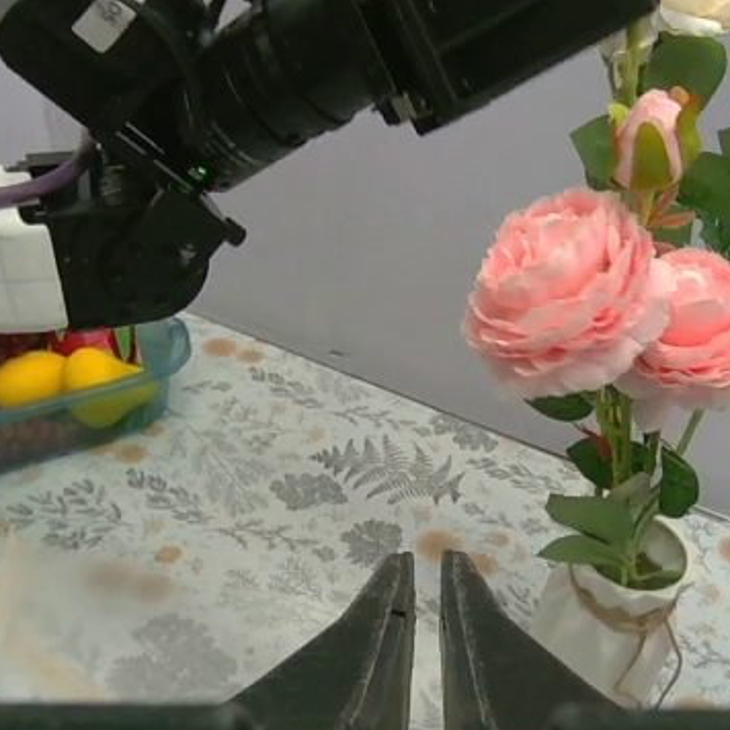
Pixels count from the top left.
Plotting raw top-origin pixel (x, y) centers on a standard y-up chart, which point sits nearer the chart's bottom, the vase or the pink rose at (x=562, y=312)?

the pink rose

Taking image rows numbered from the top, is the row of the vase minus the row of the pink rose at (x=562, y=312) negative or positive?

positive

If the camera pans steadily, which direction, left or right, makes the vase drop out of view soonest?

left

